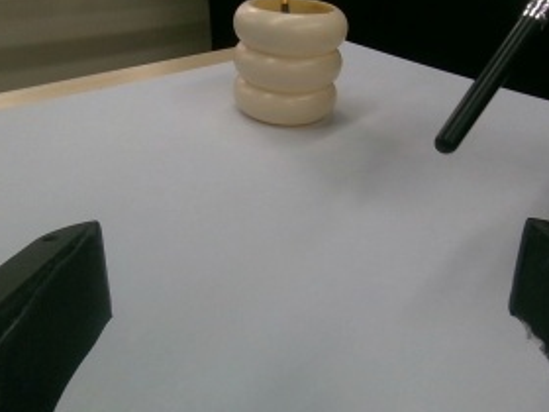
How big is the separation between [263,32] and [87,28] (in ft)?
4.501

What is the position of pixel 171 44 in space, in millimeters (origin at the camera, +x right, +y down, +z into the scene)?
(-425, -667, 1746)

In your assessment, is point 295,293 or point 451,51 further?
point 451,51

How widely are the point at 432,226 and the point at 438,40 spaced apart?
778mm

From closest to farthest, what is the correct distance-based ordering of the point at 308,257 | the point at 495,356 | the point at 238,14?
the point at 495,356 → the point at 308,257 → the point at 238,14

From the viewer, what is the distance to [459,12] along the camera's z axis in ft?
2.860

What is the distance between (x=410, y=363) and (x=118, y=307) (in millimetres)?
145

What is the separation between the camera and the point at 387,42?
1027mm

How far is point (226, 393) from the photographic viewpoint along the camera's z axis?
0.591 feet

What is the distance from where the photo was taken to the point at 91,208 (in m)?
0.276

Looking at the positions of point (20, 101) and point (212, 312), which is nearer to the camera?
point (212, 312)

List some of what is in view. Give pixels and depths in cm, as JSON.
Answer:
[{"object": "handle", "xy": [495, 69], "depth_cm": 20.5}, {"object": "holder", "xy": [289, 61], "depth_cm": 36.7}]

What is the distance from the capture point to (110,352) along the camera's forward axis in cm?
19.2

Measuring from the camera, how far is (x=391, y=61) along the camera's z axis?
23.66 inches

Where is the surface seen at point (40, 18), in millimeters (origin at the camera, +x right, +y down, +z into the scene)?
(-756, -604, 1352)

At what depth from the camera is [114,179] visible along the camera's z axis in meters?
0.307

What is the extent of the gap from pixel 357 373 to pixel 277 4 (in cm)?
34.8

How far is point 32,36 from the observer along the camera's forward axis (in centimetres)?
135.8
